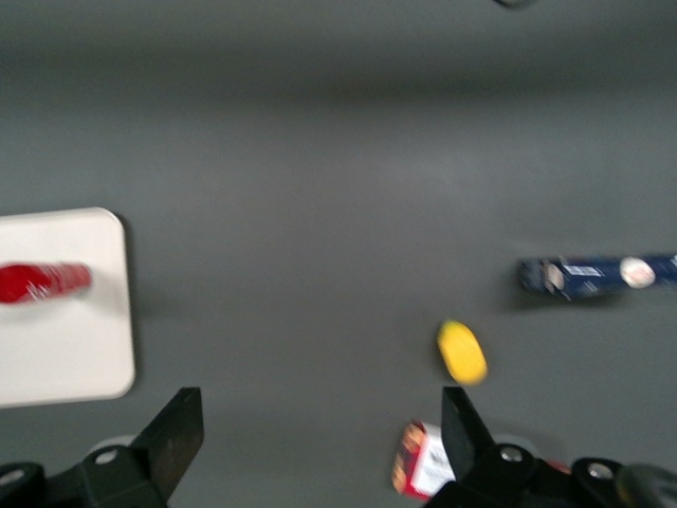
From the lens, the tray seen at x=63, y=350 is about 57 cm away.
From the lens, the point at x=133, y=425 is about 57 cm away.
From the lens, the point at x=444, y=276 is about 57 cm away.
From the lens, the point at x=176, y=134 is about 58 cm away.
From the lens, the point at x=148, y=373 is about 57 cm away.
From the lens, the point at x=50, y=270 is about 48 cm away.
